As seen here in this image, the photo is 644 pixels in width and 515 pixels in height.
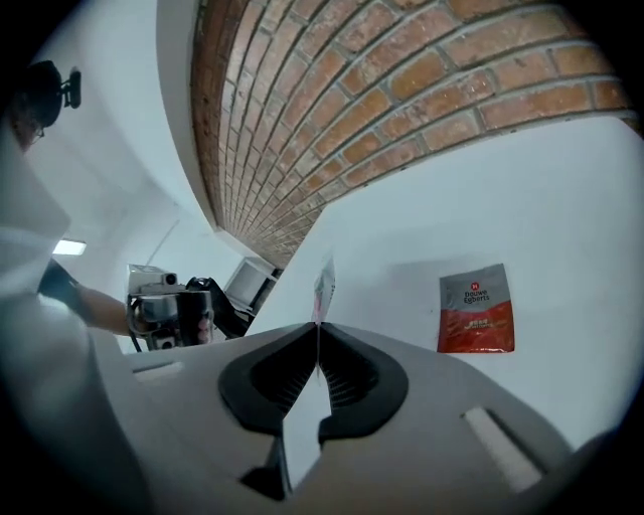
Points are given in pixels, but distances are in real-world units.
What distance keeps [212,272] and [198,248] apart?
0.49 m

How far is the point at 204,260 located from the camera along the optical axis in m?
2.33

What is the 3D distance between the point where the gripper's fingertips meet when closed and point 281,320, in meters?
0.21

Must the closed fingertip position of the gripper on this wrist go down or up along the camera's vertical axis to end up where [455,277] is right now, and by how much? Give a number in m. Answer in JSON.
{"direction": "up", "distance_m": 0.031}

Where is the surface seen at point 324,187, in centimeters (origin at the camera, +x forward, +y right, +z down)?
(48.2, 1.0, -22.1)

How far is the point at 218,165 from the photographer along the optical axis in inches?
26.12

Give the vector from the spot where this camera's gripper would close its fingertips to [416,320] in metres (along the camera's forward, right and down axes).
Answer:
(0.013, 0.094, 0.009)

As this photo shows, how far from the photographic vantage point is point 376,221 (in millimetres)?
259

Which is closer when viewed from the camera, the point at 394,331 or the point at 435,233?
the point at 394,331

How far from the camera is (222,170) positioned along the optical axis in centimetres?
69.4

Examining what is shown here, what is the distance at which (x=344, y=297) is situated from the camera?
0.21m

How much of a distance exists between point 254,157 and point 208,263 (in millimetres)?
2621

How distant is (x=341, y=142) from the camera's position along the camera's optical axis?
12.46 inches

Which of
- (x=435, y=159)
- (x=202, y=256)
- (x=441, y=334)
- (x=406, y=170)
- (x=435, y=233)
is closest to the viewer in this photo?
(x=441, y=334)

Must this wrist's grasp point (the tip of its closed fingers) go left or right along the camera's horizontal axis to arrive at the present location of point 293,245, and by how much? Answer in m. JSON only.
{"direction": "left", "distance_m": 0.216}

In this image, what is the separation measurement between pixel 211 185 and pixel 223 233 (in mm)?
1812

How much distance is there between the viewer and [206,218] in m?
1.53

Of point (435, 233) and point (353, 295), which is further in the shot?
point (353, 295)

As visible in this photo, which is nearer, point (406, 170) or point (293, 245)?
point (406, 170)

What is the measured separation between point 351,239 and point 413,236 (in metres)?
0.12

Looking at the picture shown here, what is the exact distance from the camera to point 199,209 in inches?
49.13

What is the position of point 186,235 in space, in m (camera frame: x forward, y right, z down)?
(2.175, -2.413, -0.316)

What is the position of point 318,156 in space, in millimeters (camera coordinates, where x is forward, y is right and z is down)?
(386, -8, -275)

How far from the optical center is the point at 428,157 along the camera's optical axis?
0.24 meters

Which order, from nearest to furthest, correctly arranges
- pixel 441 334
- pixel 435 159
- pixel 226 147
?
pixel 441 334
pixel 435 159
pixel 226 147

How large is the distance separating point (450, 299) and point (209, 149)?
3.246 feet

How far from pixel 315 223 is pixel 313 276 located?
25.1 centimetres
